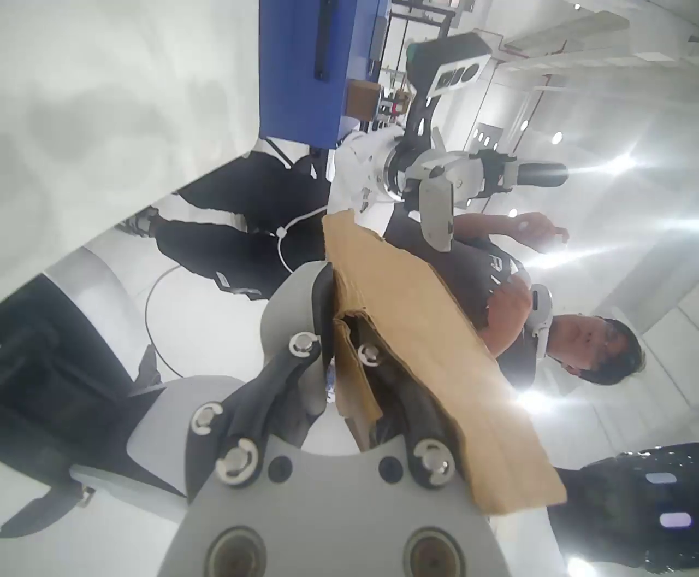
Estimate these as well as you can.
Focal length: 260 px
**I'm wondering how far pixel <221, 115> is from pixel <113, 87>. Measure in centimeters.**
Approx. 19.7cm

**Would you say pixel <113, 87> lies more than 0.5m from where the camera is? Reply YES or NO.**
NO

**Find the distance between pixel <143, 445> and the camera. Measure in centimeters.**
Approx. 39.3cm

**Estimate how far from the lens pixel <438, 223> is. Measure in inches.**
Approx. 9.6in

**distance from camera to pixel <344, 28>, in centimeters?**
Approx. 47.4cm

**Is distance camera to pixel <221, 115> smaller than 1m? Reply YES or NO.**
YES

